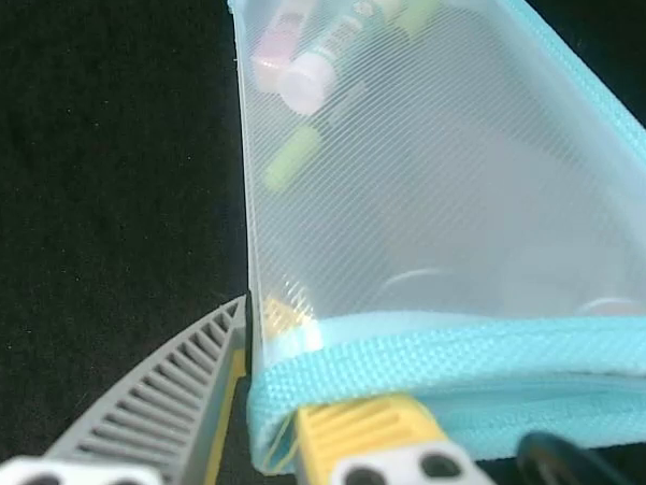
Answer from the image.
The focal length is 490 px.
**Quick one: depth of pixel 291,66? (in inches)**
Roughly 8.5 in

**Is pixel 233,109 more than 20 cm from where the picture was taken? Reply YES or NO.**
YES

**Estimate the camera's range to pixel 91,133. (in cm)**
Roughly 24.2 cm

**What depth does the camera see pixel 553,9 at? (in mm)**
Roughly 244 mm

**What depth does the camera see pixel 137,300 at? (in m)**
Roughly 0.249 m

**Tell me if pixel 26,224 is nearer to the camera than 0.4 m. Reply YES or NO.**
YES

